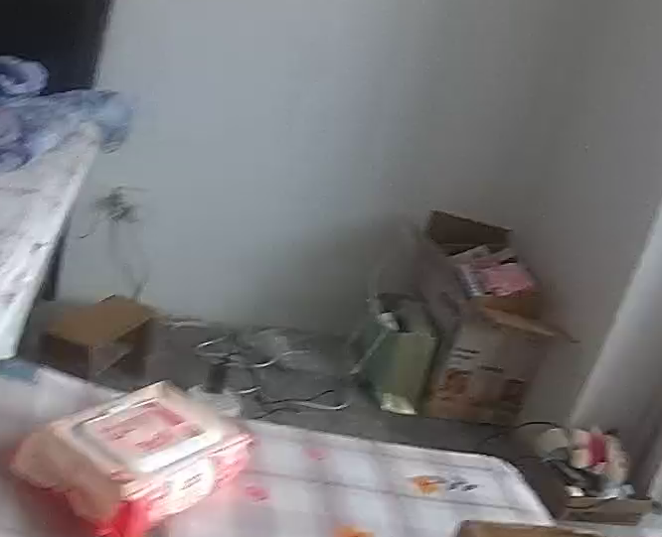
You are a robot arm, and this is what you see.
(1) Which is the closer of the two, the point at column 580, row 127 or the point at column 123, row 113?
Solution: The point at column 123, row 113
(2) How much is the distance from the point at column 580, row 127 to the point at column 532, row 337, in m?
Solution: About 0.63 m
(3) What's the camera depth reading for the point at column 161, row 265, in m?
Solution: About 2.08 m
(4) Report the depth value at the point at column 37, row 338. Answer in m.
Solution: About 1.47 m
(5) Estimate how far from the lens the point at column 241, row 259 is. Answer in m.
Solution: About 2.13 m
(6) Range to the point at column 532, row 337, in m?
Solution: About 1.97 m
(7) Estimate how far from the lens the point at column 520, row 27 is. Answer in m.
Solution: About 2.07 m
